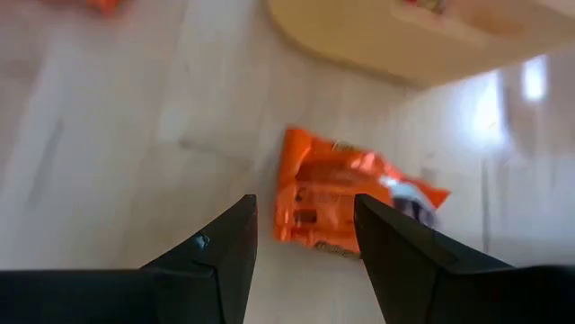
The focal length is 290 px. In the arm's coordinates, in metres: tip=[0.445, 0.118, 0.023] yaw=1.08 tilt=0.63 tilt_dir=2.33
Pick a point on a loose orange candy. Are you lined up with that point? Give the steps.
Loose orange candy: pixel (328, 194)
Spot straight below the gripper: (307, 211)
Error right in the picture ≈ 0.010 m
Error up in the picture ≈ 0.007 m
Picture right, in the arm's axes = (cos(yaw), sin(yaw)) = (cos(1.08), sin(1.08)) = (0.471, 0.882)
Picture up, in the arm's axes = (-sin(yaw), cos(yaw)) = (-0.882, 0.471)
Move = error right · picture right + error up · picture up = 0.010 · (0.471, 0.882) + 0.007 · (-0.882, 0.471) = (-0.001, 0.012) m
Target = tip + move = (0.445, 0.118) + (-0.001, 0.012) = (0.444, 0.130) m
Distance to move = √((-0.001)² + 0.012²) = 0.012 m
Lined up (within 0.02 m)? 0.012 < 0.02, so yes
